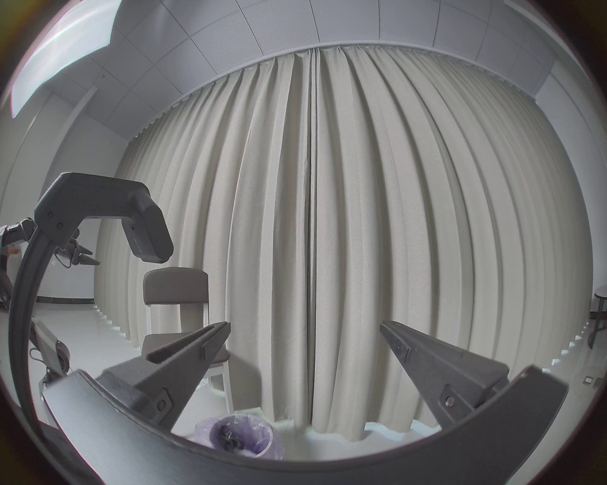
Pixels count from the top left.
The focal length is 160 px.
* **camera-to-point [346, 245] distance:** 64.4 cm
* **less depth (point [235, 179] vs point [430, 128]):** Point [430, 128]
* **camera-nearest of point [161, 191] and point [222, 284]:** Point [222, 284]
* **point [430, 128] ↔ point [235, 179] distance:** 109.1 cm
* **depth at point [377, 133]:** 68.4 cm
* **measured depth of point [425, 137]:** 56.5 cm
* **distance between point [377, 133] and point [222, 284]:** 113.4 cm
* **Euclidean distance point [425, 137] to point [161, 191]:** 178.1 cm
